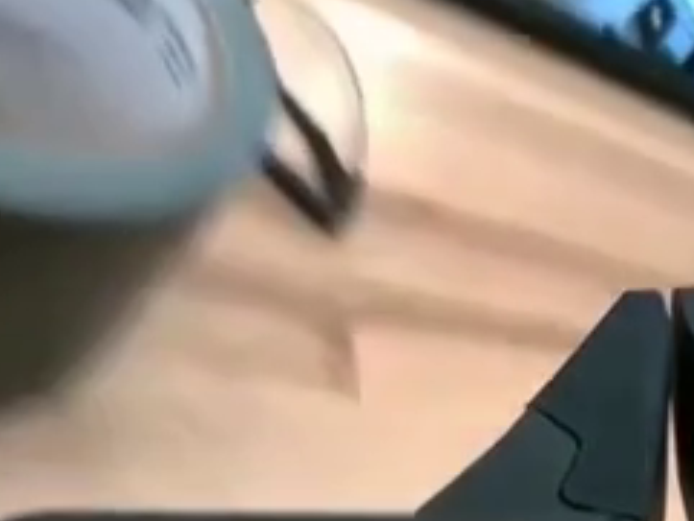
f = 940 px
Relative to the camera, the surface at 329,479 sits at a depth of 10.0 in.
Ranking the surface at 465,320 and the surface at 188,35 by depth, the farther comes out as the surface at 465,320.
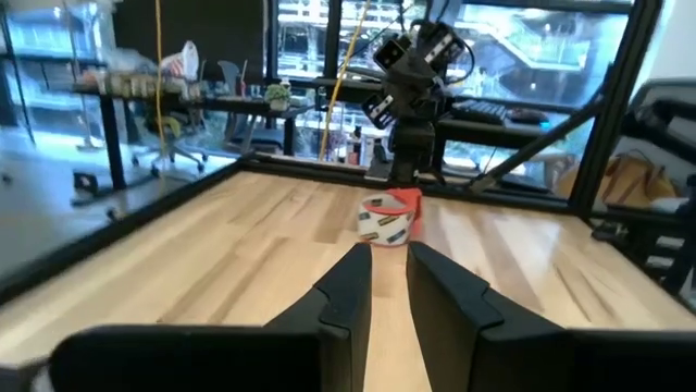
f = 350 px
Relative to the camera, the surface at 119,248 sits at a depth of 17.6 in.
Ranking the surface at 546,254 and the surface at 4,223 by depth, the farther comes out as the surface at 4,223.
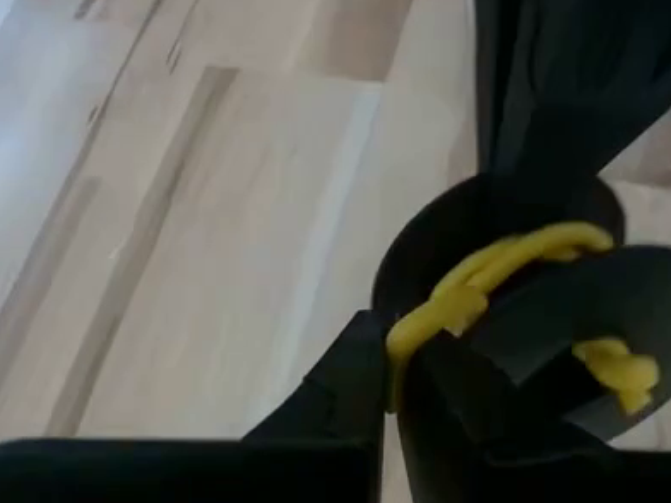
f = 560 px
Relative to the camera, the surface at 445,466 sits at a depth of 2.8 in.
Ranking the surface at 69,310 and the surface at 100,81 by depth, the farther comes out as the surface at 100,81.
